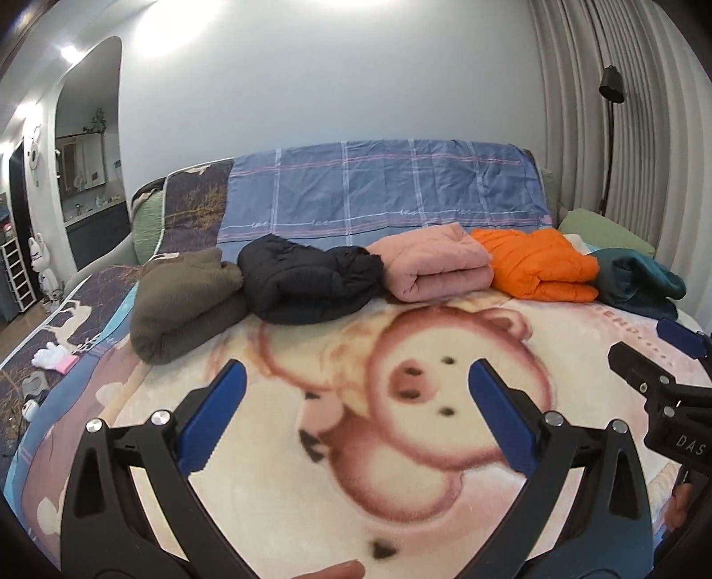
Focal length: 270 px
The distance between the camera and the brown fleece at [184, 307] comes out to 0.395 meters.
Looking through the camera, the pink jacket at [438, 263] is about 0.471 meters away.
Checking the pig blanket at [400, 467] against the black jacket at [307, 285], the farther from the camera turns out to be the black jacket.
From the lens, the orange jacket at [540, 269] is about 0.420 meters away.
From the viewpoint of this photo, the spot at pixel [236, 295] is 0.460 meters away.
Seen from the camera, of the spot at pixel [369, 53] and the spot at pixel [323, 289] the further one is the spot at pixel [369, 53].
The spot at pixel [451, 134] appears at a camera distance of 1.223 meters.
